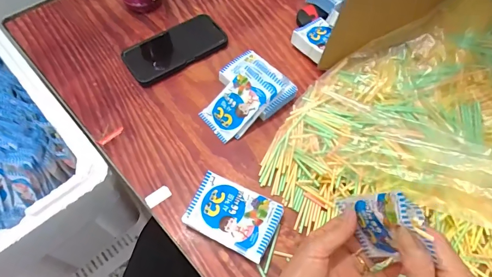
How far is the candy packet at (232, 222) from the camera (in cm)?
43.7
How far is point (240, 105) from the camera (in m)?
0.50
